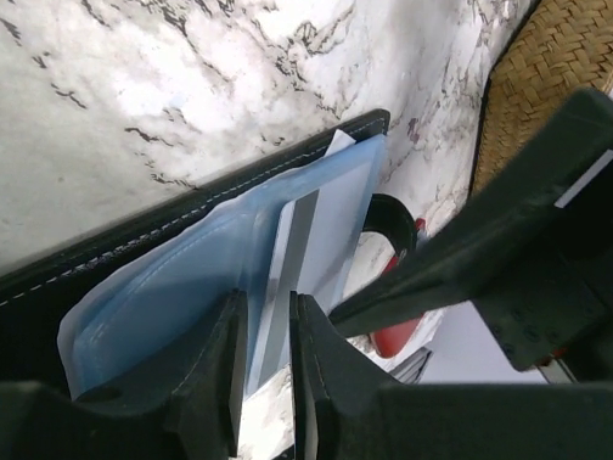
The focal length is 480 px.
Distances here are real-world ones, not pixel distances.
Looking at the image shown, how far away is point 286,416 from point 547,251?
169 millimetres

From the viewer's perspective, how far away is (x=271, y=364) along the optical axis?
0.18 meters

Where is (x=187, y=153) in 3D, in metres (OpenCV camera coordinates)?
(-0.027, -0.017, 0.108)

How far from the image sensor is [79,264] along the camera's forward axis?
0.09 meters

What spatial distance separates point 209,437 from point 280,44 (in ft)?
0.30

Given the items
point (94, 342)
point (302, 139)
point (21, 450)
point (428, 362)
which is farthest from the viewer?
point (428, 362)

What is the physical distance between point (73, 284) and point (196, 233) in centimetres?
3.0

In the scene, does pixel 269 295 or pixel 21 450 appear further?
pixel 269 295

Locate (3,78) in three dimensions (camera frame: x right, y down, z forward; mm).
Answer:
(-44, -22, 67)

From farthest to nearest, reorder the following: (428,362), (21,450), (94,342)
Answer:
(428,362) → (94,342) → (21,450)

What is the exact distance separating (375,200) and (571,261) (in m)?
0.08

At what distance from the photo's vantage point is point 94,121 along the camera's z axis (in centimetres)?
8.3

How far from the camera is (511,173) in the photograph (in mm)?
174

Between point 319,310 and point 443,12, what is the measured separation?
0.14 metres

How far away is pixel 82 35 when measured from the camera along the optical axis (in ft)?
0.24

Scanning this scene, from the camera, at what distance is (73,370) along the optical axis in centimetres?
8.6

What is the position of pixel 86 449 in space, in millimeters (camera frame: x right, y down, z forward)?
(-18, 18, 38)

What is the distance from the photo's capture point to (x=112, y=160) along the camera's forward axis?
9.0 centimetres

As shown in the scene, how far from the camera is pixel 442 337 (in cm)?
81.1

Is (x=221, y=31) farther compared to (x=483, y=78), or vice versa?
(x=483, y=78)

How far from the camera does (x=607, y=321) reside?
170 mm

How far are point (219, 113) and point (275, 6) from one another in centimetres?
2.8

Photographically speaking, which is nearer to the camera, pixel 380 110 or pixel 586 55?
pixel 380 110
